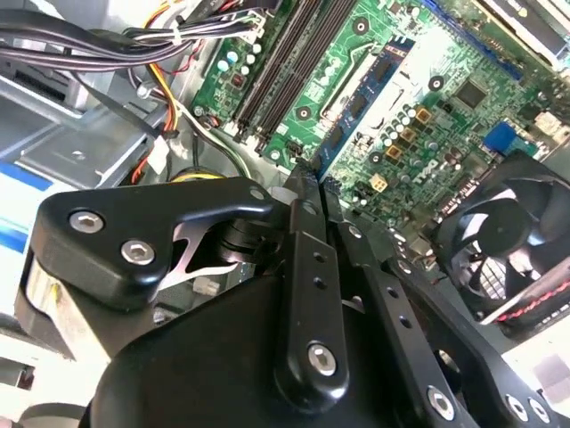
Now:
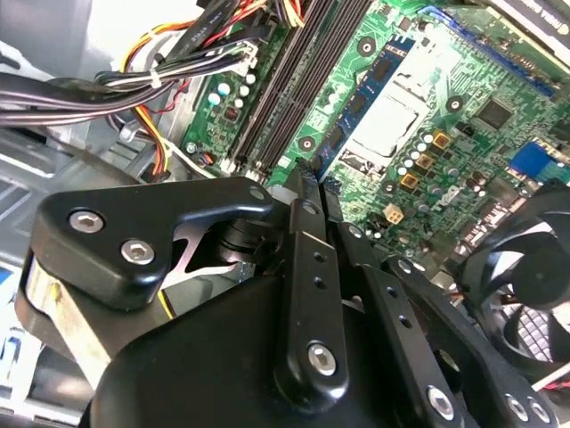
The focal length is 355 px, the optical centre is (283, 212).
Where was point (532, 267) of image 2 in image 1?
[495, 223]
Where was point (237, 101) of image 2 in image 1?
[243, 68]
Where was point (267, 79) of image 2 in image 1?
[271, 51]
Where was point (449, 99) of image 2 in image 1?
[431, 78]
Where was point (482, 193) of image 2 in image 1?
[458, 166]
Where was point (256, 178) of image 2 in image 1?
[257, 143]
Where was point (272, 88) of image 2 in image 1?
[275, 58]
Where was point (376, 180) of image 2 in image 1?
[364, 150]
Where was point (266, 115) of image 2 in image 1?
[268, 84]
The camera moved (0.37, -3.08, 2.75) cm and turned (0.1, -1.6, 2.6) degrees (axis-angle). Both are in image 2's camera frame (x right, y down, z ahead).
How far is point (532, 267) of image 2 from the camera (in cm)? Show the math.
Same point in image 1: (495, 223)
Lens distortion: small
Without the rotation = (495, 223) rotated by (-0.1, 1.6, -2.6) degrees = (509, 214)
Disparity in y = 214 - 267 = -53 px
Pixels from centre = 214 - 212 = 2 px
Depth = (focal length * move down - pixels from centre * move ahead) / disparity = (355 * (-3.08) - 2 * 2.75) / (-53) = (-1093.4 - 5.5) / (-53) = -1098.9 / (-53) = 20.7 cm
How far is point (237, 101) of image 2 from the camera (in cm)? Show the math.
Same point in image 1: (243, 68)
Lens distortion: small
Without the rotation = (243, 68) rotated by (-0.1, 1.6, -2.6) degrees = (247, 71)
Disparity in y = 71 - 101 = -30 px
Pixels from centre = 71 - 212 = -141 px
Depth = (focal length * move down - pixels from centre * move ahead) / disparity = (355 * (-3.08) - (-141) * 2.75) / (-30) = (-1093.4 - (-387.75)) / (-30) = -705.65 / (-30) = 23.5 cm
